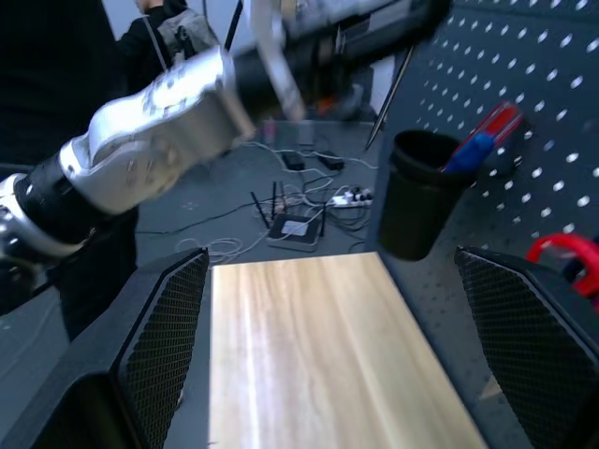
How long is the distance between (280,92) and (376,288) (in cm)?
44.1

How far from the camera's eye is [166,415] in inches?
2.84

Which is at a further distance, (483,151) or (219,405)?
(219,405)

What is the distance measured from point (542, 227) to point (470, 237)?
9.6 cm

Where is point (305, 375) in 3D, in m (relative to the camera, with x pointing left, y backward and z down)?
(-0.013, -0.454, 0.186)

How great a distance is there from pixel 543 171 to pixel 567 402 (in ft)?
0.885

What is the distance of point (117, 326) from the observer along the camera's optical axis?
2.54 inches

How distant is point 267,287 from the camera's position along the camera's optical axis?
23.09 inches

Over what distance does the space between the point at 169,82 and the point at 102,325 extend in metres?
0.184

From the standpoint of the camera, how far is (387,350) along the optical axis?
0.486 meters

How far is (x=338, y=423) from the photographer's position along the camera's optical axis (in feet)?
1.325

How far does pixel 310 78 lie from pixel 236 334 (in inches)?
15.28

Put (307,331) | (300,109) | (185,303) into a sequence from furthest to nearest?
(307,331)
(300,109)
(185,303)

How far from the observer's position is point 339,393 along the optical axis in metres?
0.434

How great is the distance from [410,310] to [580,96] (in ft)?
1.220

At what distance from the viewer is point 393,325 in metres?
0.523

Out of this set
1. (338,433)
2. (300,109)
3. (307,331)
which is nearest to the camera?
(300,109)

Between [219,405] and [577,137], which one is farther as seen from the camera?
[219,405]

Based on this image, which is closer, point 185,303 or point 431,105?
point 185,303

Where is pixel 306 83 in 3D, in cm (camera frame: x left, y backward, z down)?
(-0.7, -21.3, -8.1)

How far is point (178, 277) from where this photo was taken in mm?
81

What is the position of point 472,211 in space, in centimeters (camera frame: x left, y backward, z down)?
(-18.0, -37.2, -1.3)

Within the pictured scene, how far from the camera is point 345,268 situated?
627mm
